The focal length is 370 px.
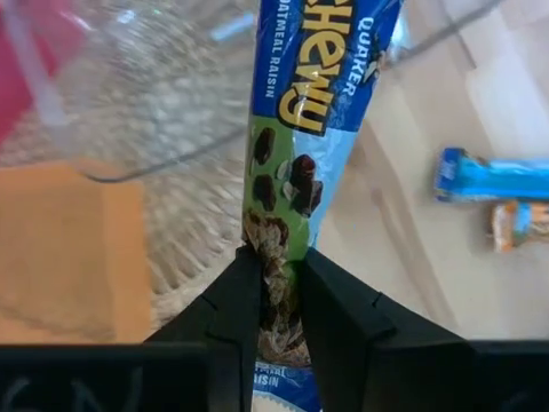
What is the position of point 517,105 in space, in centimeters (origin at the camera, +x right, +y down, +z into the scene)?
(18.1, -7.5, 28.7)

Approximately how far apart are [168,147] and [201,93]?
0.05m

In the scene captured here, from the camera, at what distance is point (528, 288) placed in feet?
0.94

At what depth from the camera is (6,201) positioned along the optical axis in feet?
1.03

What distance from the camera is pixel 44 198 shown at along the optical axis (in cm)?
31.3

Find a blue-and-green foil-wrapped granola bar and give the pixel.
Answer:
(312, 137)

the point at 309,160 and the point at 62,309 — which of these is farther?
the point at 62,309

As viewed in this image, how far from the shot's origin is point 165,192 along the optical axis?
1.002 ft

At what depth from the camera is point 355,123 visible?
0.288ft

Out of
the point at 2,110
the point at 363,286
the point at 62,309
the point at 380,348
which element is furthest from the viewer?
the point at 62,309

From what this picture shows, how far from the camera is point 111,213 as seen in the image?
30.9cm

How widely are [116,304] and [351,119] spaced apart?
28.9 cm

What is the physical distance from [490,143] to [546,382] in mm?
293

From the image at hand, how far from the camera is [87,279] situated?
0.31 m

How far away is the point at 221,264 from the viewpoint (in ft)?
0.99

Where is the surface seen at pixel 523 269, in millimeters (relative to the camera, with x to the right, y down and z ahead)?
(184, 47, 287)

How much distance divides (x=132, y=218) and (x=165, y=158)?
0.190 feet

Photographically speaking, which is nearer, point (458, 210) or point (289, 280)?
point (289, 280)
